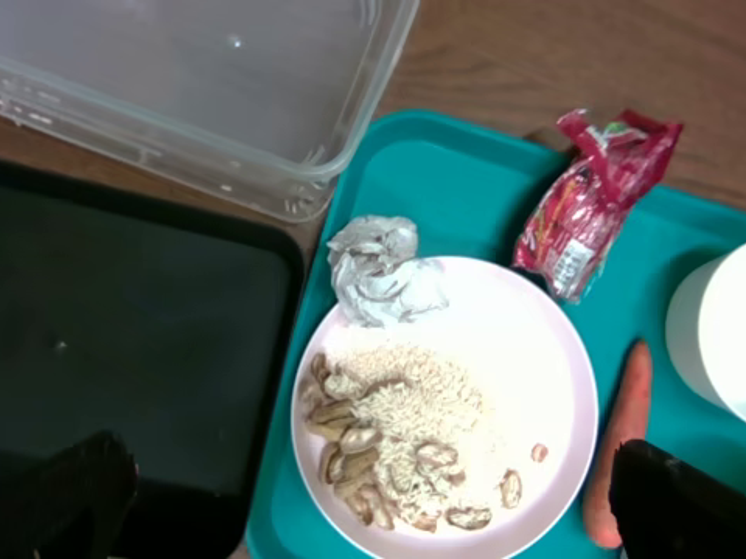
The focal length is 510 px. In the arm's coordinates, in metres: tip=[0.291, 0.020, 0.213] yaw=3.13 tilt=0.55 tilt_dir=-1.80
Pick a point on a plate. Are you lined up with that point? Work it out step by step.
Plate: at (504, 326)
Where the gripper would land: (324, 365)
Gap right in the picture: about 0.111 m
Gap up in the picture: about 0.024 m
Picture right, in the arm's axes = (cos(yaw), sin(yaw)) = (cos(3.13), sin(3.13)) = (-1.000, 0.012)
Picture up, in the arm's axes = (-sin(yaw), cos(yaw)) = (-0.012, -1.000)
Move = gap right * picture right + gap up * picture up = 0.111 * (-1.000, 0.012) + 0.024 * (-0.012, -1.000) = (-0.111, -0.023) m
New position = tip + move = (0.291, 0.020) + (-0.111, -0.023) = (0.180, -0.003) m
Length of the move = sqrt((-0.111)^2 + (-0.023)^2) = 0.113 m
Lined up (within 0.02 m)? 0.113 >= 0.02, so no
